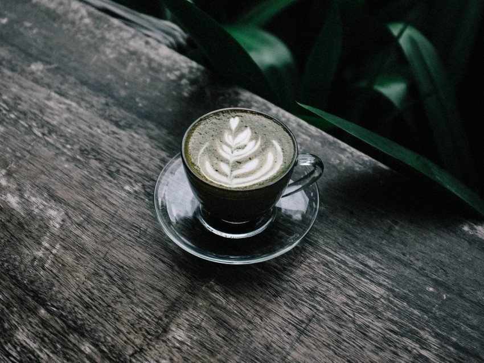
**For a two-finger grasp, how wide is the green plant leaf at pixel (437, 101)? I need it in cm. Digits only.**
3.4

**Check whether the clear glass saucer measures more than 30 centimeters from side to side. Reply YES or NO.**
NO

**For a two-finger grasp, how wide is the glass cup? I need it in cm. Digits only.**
10.2

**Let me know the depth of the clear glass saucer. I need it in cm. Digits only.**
52.8

